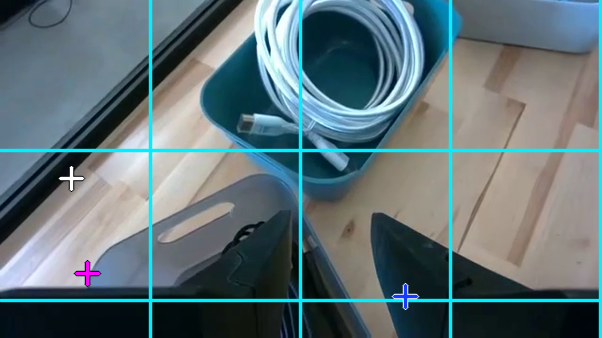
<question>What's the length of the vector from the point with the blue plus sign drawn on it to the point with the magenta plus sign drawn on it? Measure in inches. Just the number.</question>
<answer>11.9</answer>
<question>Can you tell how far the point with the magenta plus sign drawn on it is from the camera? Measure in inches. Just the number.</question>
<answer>10.7</answer>
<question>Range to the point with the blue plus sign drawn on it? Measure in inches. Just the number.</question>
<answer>3.1</answer>
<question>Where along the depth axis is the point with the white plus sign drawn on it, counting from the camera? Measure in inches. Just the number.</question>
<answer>12.5</answer>
